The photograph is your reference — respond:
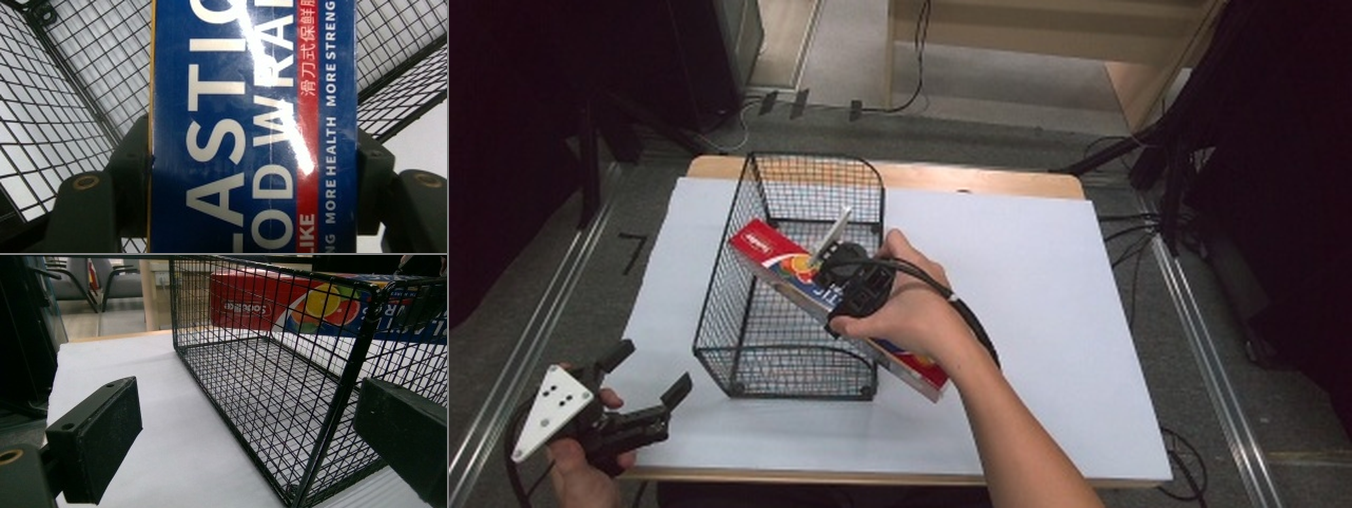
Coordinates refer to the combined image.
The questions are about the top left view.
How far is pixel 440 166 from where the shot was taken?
8.83 inches

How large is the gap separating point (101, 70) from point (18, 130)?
81mm

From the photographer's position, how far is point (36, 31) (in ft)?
0.71

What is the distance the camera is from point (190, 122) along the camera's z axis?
7.5 centimetres

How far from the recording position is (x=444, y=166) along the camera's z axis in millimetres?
224

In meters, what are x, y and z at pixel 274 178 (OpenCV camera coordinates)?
(0.013, 0.014, 0.073)

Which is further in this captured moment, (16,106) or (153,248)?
(16,106)

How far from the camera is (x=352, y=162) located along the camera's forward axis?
7.4 cm

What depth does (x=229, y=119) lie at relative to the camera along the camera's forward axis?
7.4 centimetres

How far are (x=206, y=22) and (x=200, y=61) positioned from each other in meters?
0.01

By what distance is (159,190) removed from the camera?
7.5 cm

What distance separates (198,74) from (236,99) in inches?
0.49

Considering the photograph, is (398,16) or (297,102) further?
(398,16)

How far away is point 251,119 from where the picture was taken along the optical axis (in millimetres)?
74

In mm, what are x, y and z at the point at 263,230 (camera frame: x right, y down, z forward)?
(10, 27, 72)

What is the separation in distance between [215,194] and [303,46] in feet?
0.15
